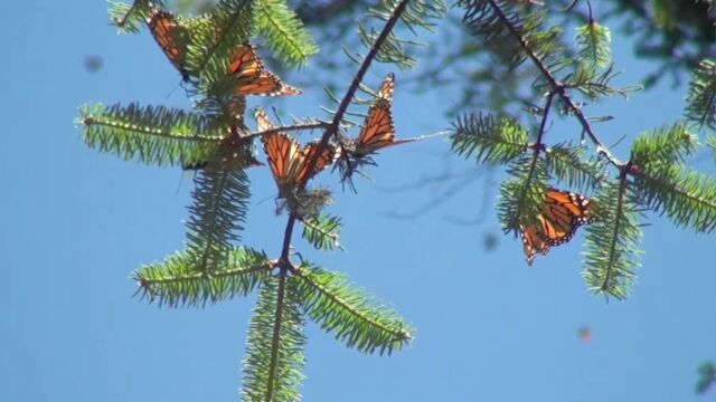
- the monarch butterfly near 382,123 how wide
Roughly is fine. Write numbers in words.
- Two inches
